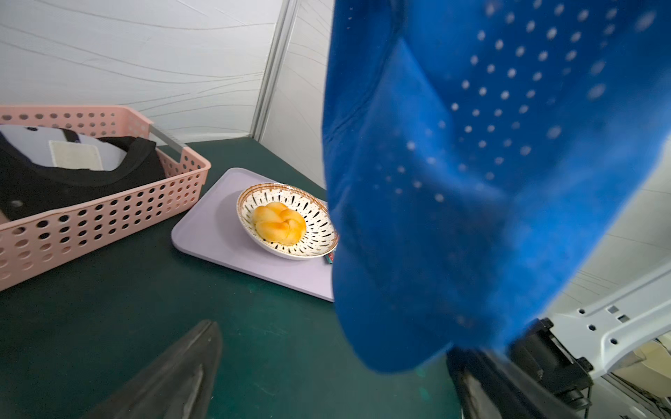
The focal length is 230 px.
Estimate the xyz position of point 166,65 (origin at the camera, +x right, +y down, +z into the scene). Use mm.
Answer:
(-331, -257, 470)

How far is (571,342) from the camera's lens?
0.291 meters

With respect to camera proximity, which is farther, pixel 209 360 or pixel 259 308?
pixel 259 308

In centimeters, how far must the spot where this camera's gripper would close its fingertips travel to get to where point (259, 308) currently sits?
26.5

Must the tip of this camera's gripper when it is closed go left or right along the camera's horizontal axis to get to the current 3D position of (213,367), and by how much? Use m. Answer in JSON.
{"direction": "left", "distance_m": 0.046}

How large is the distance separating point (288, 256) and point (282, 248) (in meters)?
0.036

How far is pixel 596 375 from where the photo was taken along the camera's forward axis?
0.889ft

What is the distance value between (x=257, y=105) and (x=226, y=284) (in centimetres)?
57.8

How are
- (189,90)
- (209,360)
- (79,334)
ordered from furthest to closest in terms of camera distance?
(189,90)
(79,334)
(209,360)

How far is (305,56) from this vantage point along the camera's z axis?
0.659m

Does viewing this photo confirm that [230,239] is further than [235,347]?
Yes

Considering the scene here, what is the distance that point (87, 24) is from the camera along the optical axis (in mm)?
352

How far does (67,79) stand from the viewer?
1.196ft

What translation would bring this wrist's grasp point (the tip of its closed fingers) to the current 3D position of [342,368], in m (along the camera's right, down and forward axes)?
(0.014, 0.156, 0.216)

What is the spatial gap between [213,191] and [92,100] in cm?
23.8

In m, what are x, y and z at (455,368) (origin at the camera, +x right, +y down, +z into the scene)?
(0.048, 0.060, 0.091)

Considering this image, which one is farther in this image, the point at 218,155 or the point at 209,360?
the point at 218,155

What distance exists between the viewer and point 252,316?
31.2 cm

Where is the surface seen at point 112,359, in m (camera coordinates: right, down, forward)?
(-0.210, 0.141, 0.224)

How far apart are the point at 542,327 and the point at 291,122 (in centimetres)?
70.1

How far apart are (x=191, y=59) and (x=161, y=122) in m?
0.143

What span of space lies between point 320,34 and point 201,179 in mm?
488

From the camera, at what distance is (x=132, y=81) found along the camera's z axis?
0.439 m

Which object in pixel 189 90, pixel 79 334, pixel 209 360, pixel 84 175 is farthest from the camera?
pixel 189 90

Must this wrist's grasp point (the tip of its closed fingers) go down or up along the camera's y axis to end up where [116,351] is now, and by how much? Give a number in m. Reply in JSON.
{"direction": "down", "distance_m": 0.087}

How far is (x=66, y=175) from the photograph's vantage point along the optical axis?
0.972ft

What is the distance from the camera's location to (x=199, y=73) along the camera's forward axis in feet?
1.757
